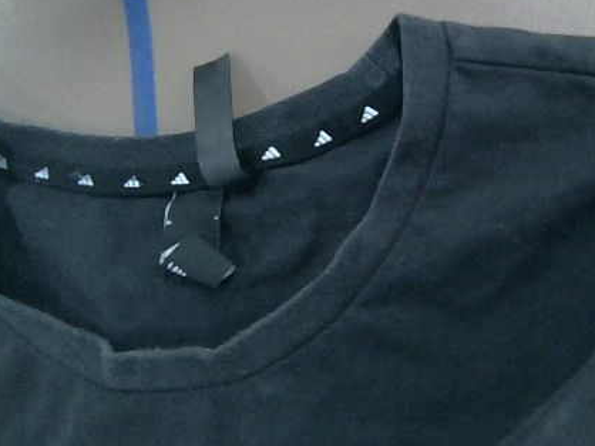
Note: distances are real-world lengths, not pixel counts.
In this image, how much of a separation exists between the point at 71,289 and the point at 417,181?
5.44 inches

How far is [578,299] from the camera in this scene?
7.99 inches

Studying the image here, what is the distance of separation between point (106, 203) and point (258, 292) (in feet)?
0.238

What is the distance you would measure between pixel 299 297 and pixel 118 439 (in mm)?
84

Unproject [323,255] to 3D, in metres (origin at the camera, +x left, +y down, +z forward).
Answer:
(-0.009, 0.012, 0.233)

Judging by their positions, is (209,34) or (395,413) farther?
(209,34)

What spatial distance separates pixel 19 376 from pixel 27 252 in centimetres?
4.7

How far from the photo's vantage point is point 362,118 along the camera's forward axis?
234mm

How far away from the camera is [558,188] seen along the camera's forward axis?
20.9 centimetres

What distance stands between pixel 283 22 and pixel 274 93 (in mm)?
28

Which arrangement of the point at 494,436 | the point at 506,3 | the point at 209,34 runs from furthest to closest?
the point at 209,34
the point at 506,3
the point at 494,436

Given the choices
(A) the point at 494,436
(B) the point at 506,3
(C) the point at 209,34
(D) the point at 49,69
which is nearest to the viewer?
(A) the point at 494,436

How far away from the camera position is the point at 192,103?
0.261 m

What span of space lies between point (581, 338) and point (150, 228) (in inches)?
6.23

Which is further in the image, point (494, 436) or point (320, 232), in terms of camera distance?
point (320, 232)

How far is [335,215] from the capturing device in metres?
0.233

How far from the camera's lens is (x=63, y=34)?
28.2 cm

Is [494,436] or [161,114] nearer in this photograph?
[494,436]

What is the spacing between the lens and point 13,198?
0.276 m

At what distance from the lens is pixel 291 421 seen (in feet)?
0.741

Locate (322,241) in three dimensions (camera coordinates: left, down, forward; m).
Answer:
(-0.009, 0.007, 0.234)

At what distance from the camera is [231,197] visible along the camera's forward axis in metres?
0.245

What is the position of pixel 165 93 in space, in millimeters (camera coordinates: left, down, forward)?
(52, -51, 265)
